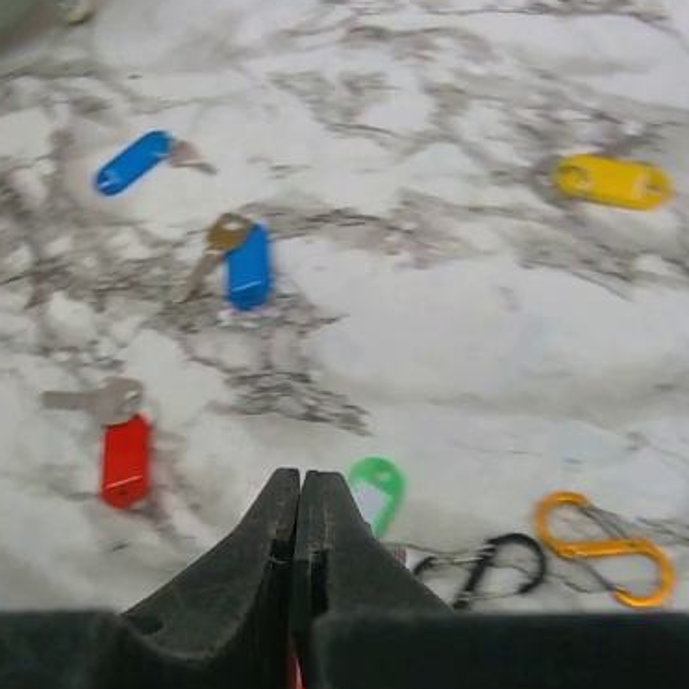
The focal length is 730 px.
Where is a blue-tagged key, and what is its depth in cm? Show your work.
Pixel: (147, 150)
Edges: (99, 189), (167, 136)
Span in pixels = sqrt((167 - 99)^2 + (189 - 136)^2) = 86 px
Physical span: about 4.7 cm
Depth = focal length * physical span / span in pixels = 730 * 4.7 / 86 = 39.9 cm
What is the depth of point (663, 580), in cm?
24.8
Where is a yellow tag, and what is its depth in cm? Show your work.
Pixel: (628, 186)
Edges: (554, 172), (669, 192)
Span in pixels = sqrt((669 - 554)^2 + (192 - 172)^2) = 117 px
Physical span: about 4.9 cm
Depth = focal length * physical span / span in pixels = 730 * 4.9 / 117 = 30.6 cm
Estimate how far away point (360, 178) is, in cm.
35.6
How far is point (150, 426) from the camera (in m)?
0.324
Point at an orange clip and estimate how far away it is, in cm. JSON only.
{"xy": [613, 547], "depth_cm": 25.6}
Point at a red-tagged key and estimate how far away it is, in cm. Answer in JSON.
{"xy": [126, 441], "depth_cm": 31.7}
